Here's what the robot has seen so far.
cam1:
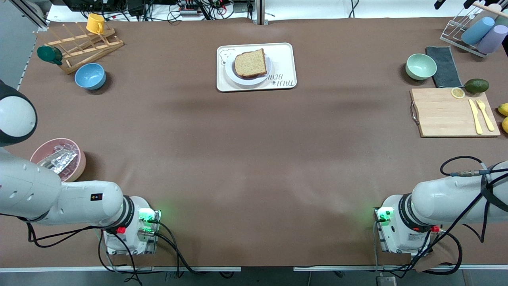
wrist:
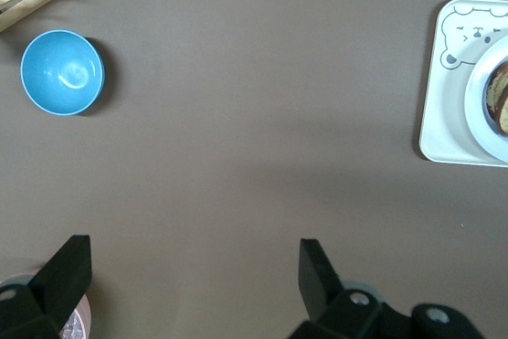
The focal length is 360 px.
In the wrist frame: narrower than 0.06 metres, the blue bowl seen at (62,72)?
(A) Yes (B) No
B
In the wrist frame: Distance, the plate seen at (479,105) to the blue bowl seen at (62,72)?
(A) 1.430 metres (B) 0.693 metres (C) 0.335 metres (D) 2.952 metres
B
